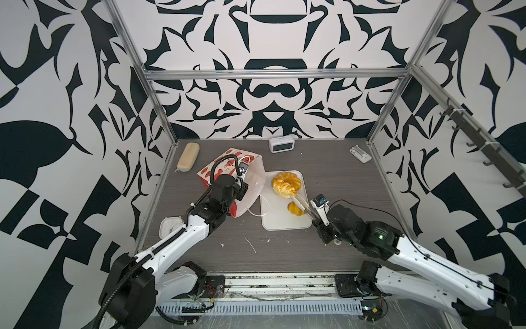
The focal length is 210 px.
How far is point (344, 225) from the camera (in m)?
0.546
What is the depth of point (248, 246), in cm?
85.2
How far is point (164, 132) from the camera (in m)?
1.193
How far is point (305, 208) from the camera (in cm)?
77.1
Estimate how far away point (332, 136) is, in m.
1.270
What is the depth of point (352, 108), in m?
1.129
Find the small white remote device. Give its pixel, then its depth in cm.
(359, 154), 114.9 cm
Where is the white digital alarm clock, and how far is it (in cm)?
(277, 144), 112.4 cm
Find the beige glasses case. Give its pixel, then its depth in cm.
(190, 151), 112.3 cm
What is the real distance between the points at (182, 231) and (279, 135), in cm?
85.8
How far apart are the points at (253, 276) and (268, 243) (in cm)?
13.3
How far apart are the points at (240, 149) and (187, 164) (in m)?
0.307
